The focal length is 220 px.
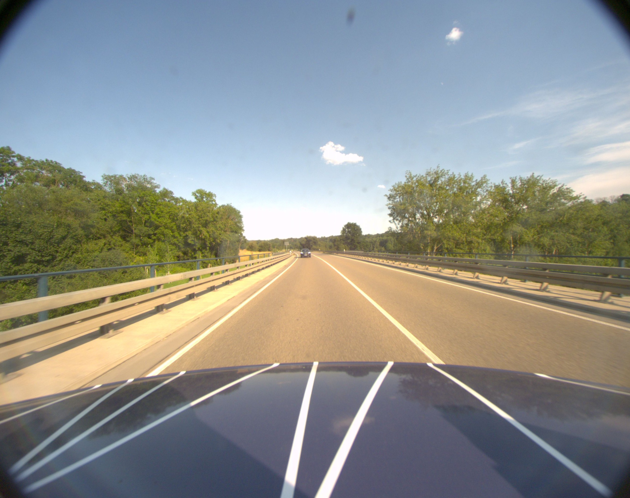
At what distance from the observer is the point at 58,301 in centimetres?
1653

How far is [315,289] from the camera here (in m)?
8.91

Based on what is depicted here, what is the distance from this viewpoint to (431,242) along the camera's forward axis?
40131mm

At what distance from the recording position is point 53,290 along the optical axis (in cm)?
1846

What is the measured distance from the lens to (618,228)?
60.5 metres

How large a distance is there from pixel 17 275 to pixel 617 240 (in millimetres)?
108802

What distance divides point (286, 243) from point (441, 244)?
3155 cm

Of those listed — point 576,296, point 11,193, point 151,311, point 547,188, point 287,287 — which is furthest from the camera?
point 547,188

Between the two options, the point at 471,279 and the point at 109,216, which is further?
the point at 109,216

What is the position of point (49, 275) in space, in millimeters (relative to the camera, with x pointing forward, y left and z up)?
(19125, 23035, -2107)

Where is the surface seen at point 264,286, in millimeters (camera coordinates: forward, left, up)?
(10334, 2417, -1612)

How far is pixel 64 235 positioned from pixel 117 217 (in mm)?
45870

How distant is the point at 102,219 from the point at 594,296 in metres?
76.4

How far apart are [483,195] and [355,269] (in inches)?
1405

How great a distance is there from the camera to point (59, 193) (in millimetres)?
36037

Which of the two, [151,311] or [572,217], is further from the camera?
[572,217]

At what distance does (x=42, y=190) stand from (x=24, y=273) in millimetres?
30968

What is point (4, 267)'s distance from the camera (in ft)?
53.8

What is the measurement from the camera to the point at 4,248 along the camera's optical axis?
676 inches

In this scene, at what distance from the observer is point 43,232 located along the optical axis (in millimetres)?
18243

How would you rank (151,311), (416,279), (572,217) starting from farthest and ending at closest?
(572,217) → (416,279) → (151,311)

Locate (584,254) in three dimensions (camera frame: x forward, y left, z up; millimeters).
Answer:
(47295, -57458, -611)

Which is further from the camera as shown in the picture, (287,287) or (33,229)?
(33,229)
